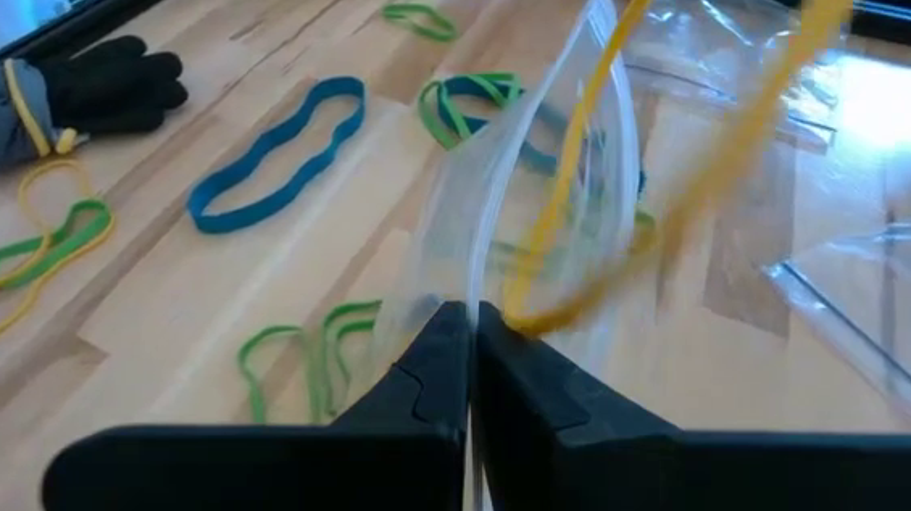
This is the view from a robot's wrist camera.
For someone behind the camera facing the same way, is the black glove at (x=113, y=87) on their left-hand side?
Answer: yes
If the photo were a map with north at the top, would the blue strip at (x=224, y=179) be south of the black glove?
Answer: yes
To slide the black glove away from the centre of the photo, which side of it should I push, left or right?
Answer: right
